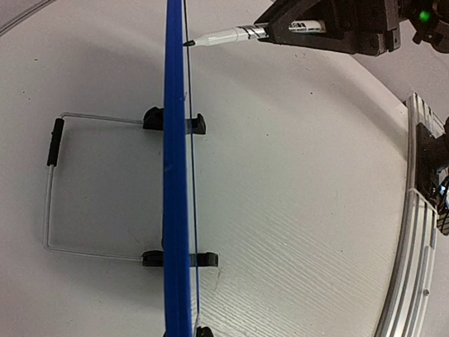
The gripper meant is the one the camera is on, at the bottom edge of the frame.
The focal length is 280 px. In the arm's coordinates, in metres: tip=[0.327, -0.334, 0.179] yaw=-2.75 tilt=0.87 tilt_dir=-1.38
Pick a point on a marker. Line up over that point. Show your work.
Marker: pixel (241, 33)
Going straight down, the gripper lands at: (148, 317)
Gap right in the picture ≈ 0.029 m
Gap up in the picture ≈ 0.165 m
Picture right, in the arm's axes = (cos(yaw), sin(yaw)) = (cos(-2.75), sin(-2.75)) = (-0.924, -0.382)
Picture up, in the arm's axes = (-sin(yaw), cos(yaw)) = (0.382, -0.924)
Move = gap right × picture right + gap up × picture up = 0.029 × (-0.924, -0.382) + 0.165 × (0.382, -0.924) = (0.036, -0.164) m
Target = tip + move = (0.327, -0.334) + (0.036, -0.164) = (0.363, -0.498) m
Distance to move = √(0.036² + (-0.164)²) = 0.168 m
Already lined up (within 0.02 m)? 0.168 ≥ 0.02, so no
